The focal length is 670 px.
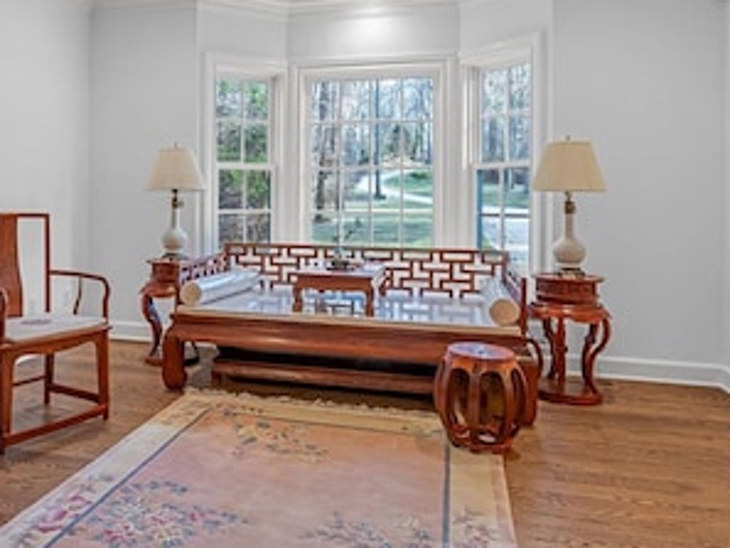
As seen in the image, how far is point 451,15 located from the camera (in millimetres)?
4989

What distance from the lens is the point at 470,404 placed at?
313 cm

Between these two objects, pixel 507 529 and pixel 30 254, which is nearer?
pixel 507 529

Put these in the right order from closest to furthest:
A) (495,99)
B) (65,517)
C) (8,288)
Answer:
(65,517), (8,288), (495,99)

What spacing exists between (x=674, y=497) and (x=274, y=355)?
2.07 meters

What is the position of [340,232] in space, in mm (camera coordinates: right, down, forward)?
(-224, -352, 5334)

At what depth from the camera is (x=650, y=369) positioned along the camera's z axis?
4509 mm

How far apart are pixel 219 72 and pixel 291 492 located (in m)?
3.39

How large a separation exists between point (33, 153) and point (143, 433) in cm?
225

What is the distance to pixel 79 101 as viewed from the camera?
4.69 metres

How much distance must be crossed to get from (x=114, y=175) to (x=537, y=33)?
319cm

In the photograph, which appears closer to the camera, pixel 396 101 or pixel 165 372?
pixel 165 372

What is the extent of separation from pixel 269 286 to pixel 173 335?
1.13m

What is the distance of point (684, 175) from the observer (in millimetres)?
4358

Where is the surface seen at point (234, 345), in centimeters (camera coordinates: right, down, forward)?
(-74, 38, 370)

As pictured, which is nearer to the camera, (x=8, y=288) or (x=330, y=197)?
(x=8, y=288)

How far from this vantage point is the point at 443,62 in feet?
16.5

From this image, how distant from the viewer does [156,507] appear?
241 cm

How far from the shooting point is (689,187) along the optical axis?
4.36 metres

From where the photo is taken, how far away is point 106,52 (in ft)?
15.6

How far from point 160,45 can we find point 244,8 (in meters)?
0.72

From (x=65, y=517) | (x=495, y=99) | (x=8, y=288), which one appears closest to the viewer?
(x=65, y=517)

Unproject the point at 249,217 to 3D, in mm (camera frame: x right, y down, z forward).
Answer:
(-946, -465, 5263)
